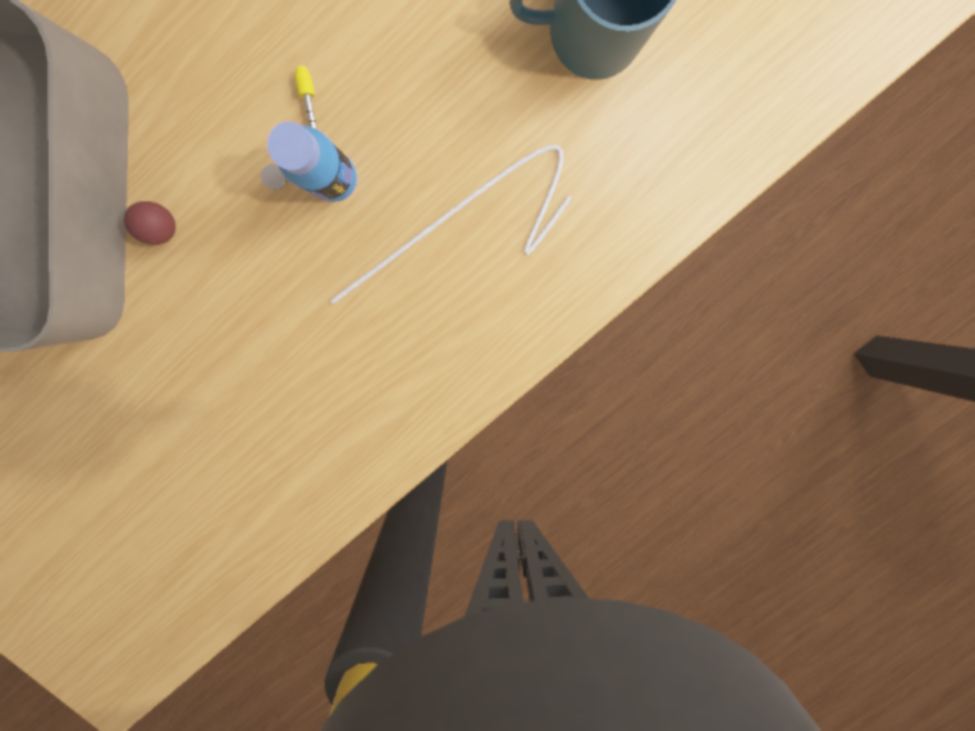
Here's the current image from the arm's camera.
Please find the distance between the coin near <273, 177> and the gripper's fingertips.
37.8 centimeters
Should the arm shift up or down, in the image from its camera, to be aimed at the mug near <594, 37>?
Up
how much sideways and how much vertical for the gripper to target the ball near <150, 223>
27.3 centimeters left, 12.6 centimeters up
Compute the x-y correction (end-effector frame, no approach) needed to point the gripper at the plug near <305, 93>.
15.1 centimeters left, 23.1 centimeters up
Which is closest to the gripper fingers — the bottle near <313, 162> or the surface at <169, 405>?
The bottle near <313, 162>
